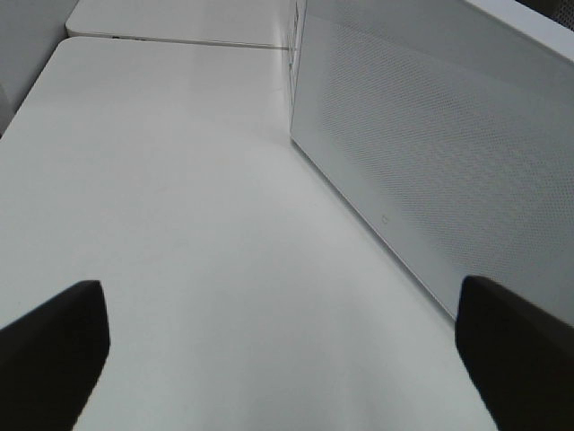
* **viewer distance to the open door @ (430, 152):** 35.8cm
* **pixel (251, 16) camera range:** 84.1cm
* **pixel (211, 114)–the open door @ (430, 152) distance:** 33.9cm
* **est. distance pixel (13, 329) to pixel (212, 205):** 39.9cm
* **range pixel (401, 235) to pixel (251, 16):** 58.2cm
* **pixel (516, 43) / pixel (185, 294) distance:** 32.5cm
